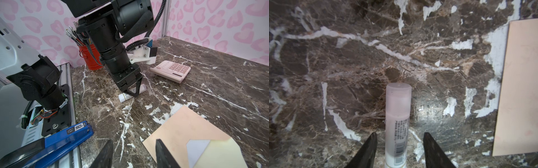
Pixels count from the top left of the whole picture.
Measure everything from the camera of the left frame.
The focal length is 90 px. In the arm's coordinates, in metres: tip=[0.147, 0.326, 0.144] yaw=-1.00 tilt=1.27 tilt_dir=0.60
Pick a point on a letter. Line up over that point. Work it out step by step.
Letter: at (195, 147)
Spot straight below the gripper: (140, 163)
Error right in the image ≈ 0.120 m
Error up in the image ≈ 0.023 m
Image right, in the arm's axes = (cos(yaw), sin(yaw)) = (cos(-1.00), sin(-1.00)) = (0.540, -0.841)
Image up, in the arm's axes = (-sin(yaw), cos(yaw)) = (0.841, 0.540)
Move = error right × image right + error up × image up = 0.120 × (0.540, -0.841) + 0.023 × (0.841, 0.540) = (0.084, -0.088) m
Goal = tip + move = (0.147, 0.326) + (0.084, -0.088) = (0.231, 0.238) m
Length of the move = √(0.084² + (-0.088)²) = 0.122 m
Lined up already (within 0.02 m)? 0.122 ≥ 0.02, so no
